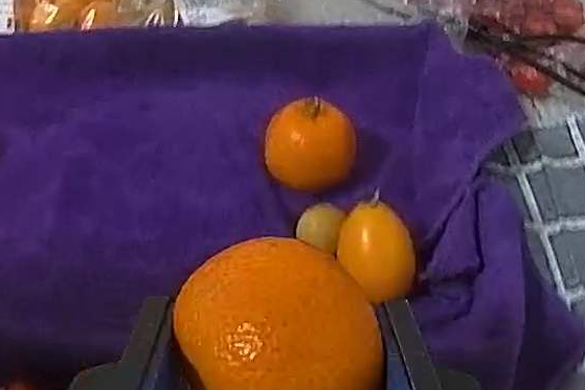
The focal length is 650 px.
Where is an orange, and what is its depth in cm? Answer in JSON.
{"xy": [277, 336], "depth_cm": 9.8}
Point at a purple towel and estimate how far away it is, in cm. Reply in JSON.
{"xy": [115, 170], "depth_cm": 32.5}
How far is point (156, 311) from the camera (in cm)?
11.0
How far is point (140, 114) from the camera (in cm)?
35.7
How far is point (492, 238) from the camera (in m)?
0.245
